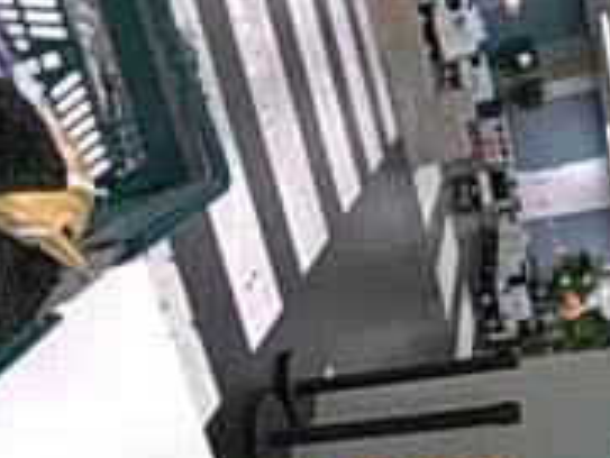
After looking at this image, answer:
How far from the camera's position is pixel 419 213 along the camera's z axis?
673.6 cm

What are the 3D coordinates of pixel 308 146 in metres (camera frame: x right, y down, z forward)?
(0.018, -0.427, 3.765)

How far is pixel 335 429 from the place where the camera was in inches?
98.99

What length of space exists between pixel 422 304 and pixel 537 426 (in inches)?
133.78

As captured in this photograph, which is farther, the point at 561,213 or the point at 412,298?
the point at 561,213

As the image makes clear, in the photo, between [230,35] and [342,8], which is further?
[342,8]

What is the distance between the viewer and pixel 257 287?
2.819 m

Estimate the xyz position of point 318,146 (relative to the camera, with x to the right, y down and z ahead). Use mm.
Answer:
(73, -448, 3946)

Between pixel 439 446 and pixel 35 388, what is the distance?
93.93 inches

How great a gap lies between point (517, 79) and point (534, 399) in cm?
1176.3

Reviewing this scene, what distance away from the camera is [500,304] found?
1003.8 cm

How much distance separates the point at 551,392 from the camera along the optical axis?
284.0cm

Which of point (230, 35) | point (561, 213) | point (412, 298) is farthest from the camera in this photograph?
point (561, 213)

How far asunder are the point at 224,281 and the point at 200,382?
0.408 metres

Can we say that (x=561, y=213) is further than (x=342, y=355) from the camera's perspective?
Yes

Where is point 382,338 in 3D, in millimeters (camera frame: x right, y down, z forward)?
(484, 683, 4601)

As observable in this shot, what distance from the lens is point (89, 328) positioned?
0.550 metres

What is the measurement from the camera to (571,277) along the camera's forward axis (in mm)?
10675

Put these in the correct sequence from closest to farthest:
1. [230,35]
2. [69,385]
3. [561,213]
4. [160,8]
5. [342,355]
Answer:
[160,8], [69,385], [230,35], [342,355], [561,213]

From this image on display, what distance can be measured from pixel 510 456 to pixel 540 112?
40.116 feet

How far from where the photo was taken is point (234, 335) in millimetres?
2554

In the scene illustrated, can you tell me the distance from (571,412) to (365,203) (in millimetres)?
2322

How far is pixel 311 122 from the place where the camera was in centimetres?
388.3
